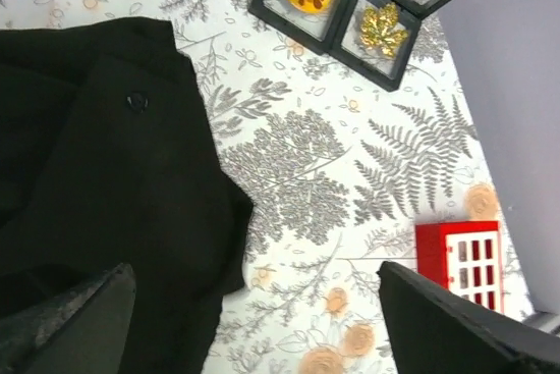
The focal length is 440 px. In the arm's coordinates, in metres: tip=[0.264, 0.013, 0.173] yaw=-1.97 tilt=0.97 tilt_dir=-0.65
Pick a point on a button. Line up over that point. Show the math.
Button: at (134, 102)
Spot straight below the gripper: (182, 259)
Error right in the image ≈ -0.031 m
Error up in the image ≈ 0.095 m
Image right, in the arm's axes = (cos(yaw), sin(yaw)) = (cos(-1.97), sin(-1.97)) = (-0.389, -0.921)
Image up, in the arm's axes = (-sin(yaw), cos(yaw)) = (0.921, -0.389)
Move = error right × image right + error up × image up = -0.031 × (-0.389, -0.921) + 0.095 × (0.921, -0.389) = (0.100, -0.008) m
New position = tip + move = (0.264, 0.013) + (0.100, -0.008) = (0.364, 0.005) m
Length of the move = √(0.100² + (-0.008)²) = 0.100 m
Already lined up (within 0.02 m)? 0.100 ≥ 0.02, so no
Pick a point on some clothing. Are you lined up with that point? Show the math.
Clothing: at (20, 166)
Spot straight below the gripper: (182, 259)
Error right in the image ≈ -0.094 m
Error up in the image ≈ 0.054 m
Image right, in the arm's axes = (cos(yaw), sin(yaw)) = (cos(-1.97), sin(-1.97)) = (-0.389, -0.921)
Image up, in the arm's axes = (-sin(yaw), cos(yaw)) = (0.921, -0.389)
Move = error right × image right + error up × image up = -0.094 × (-0.389, -0.921) + 0.054 × (0.921, -0.389) = (0.086, 0.066) m
New position = tip + move = (0.264, 0.013) + (0.086, 0.066) = (0.350, 0.079) m
Length of the move = √(0.086² + 0.066²) = 0.108 m
Lined up (within 0.02 m)? 0.108 ≥ 0.02, so no
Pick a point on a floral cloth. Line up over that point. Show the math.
Floral cloth: at (353, 159)
Spot straight below the gripper: (182, 259)
Error right in the image ≈ 0.145 m
Error up in the image ≈ 0.078 m
Image right, in the arm's axes = (cos(yaw), sin(yaw)) = (cos(-1.97), sin(-1.97)) = (-0.389, -0.921)
Image up, in the arm's axes = (-sin(yaw), cos(yaw)) = (0.921, -0.389)
Move = error right × image right + error up × image up = 0.145 × (-0.389, -0.921) + 0.078 × (0.921, -0.389) = (0.015, -0.164) m
New position = tip + move = (0.264, 0.013) + (0.015, -0.164) = (0.279, -0.151) m
Length of the move = √(0.015² + (-0.164)²) = 0.165 m
Already lined up (within 0.02 m)? 0.165 ≥ 0.02, so no
